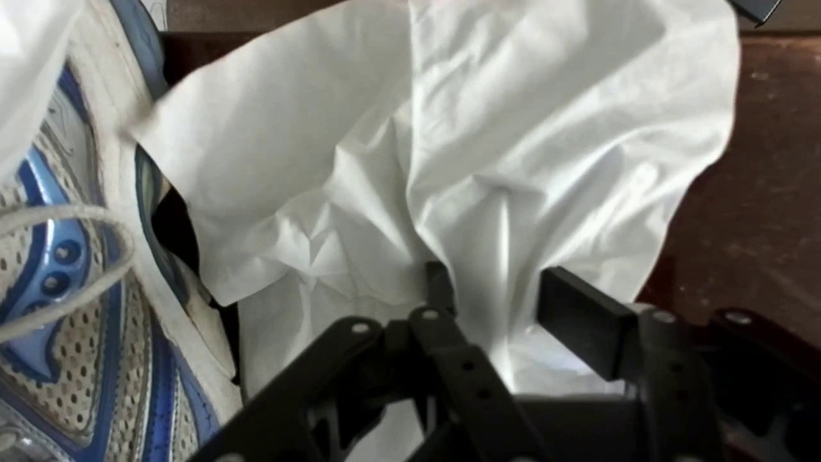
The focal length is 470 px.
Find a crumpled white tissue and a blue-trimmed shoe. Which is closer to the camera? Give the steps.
Crumpled white tissue: pixel (551, 128), depth ~ 13.6 cm
Blue-trimmed shoe: pixel (122, 346), depth ~ 15.7 cm
Compare the depths: 13.6 < 15.7
Closer to the camera: crumpled white tissue
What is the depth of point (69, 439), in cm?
15.1
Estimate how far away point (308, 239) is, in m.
0.16
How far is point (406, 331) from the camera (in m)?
0.12
